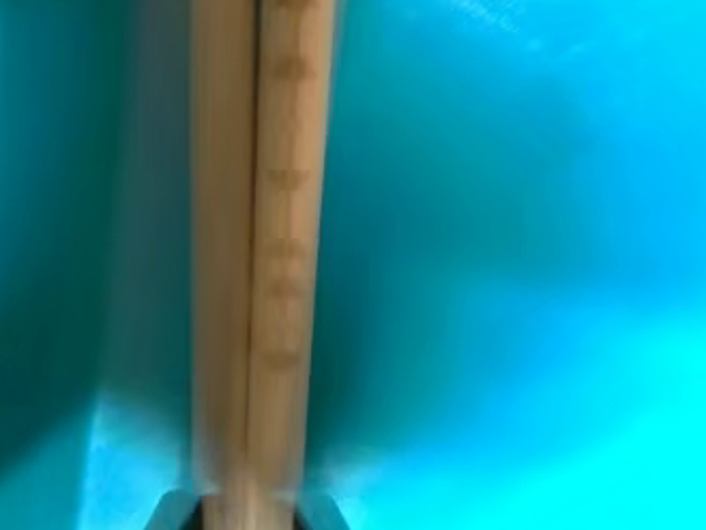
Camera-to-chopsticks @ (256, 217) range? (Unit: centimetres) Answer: 8.7 cm from the camera.
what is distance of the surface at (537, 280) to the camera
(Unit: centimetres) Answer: That's 9.4 cm.
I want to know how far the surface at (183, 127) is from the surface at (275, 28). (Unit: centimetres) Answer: About 1.6 cm apart.
